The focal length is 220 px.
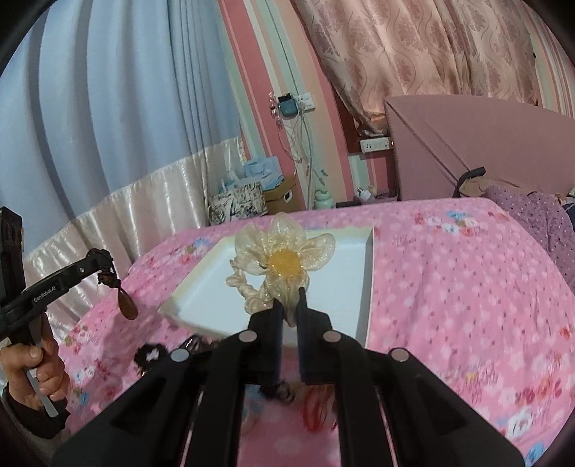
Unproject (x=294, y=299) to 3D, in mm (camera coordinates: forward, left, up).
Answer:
(121, -3, -35)

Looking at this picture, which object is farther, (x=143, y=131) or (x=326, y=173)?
(x=326, y=173)

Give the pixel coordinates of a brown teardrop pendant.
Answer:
[128,305]

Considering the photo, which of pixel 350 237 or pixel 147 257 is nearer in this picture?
pixel 350 237

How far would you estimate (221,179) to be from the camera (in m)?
1.050

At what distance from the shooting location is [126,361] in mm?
259

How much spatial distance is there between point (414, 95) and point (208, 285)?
3.635ft

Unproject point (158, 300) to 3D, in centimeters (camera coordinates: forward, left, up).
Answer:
(40.2, 27.7, -13.7)

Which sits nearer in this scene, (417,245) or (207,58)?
(417,245)

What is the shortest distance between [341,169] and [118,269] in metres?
1.091

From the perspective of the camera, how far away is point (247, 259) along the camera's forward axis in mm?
135

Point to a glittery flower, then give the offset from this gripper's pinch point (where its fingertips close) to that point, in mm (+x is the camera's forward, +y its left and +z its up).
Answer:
(284, 252), offset (3, 3, 27)

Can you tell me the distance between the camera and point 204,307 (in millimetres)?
355

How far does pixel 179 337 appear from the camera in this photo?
303mm

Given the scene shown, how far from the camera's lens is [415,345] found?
7.64 inches

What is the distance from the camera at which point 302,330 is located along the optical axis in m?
0.083

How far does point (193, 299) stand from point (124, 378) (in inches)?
8.29

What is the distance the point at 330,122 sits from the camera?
0.997 m

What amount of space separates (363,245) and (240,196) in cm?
61.9
